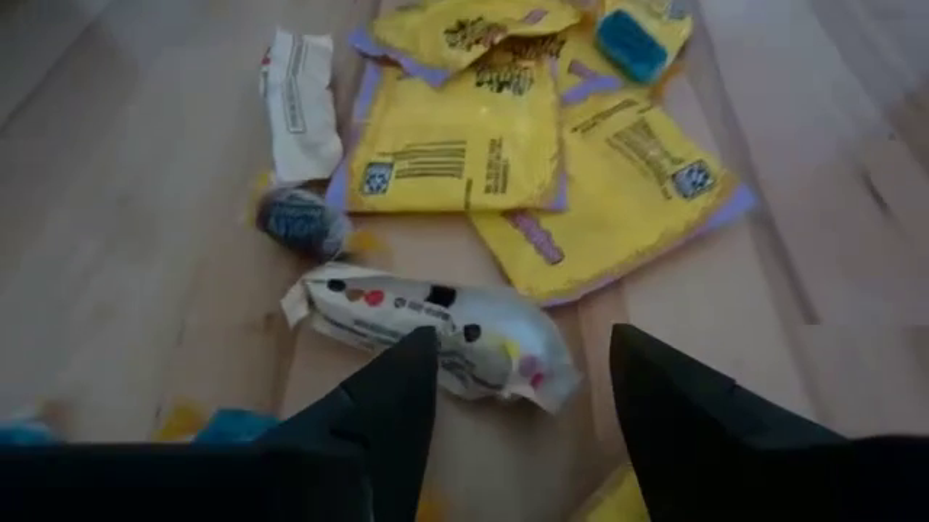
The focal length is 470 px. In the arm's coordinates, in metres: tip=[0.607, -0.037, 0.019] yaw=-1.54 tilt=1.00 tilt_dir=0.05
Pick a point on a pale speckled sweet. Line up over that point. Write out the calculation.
Pale speckled sweet: at (486, 337)
Spot straight below the gripper: (514, 343)
Error right in the image ~ -0.006 m
Error up in the image ~ 0.001 m
Image right, in the arm's axes = (cos(yaw), sin(yaw)) = (cos(-1.54), sin(-1.54)) = (0.031, -1.000)
Image up, in the arm's axes = (-sin(yaw), cos(yaw)) = (1.000, 0.031)
Move = error right * image right + error up * image up = -0.006 * (0.031, -1.000) + 0.001 * (1.000, 0.031) = (0.001, 0.006) m
Goal = tip + move = (0.607, -0.037) + (0.001, 0.006) = (0.608, -0.031) m
Distance to move = sqrt(0.001**2 + 0.006**2) = 0.006 m
Already lined up (within 0.02 m)? 0.006 < 0.02, so yes
